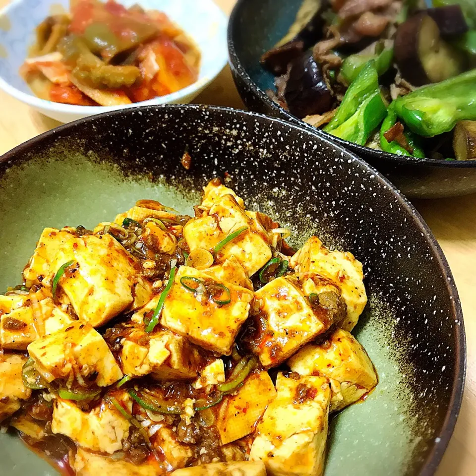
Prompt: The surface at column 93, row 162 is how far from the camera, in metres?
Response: 0.286 m.

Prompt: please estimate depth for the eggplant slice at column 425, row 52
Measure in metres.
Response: 0.326 m.

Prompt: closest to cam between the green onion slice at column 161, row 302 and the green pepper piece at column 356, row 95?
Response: The green onion slice.

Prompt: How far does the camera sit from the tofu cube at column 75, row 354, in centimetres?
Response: 23.0 cm.

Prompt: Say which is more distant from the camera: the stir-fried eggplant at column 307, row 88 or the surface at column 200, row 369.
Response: The stir-fried eggplant at column 307, row 88.

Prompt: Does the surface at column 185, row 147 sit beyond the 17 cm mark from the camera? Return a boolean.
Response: True

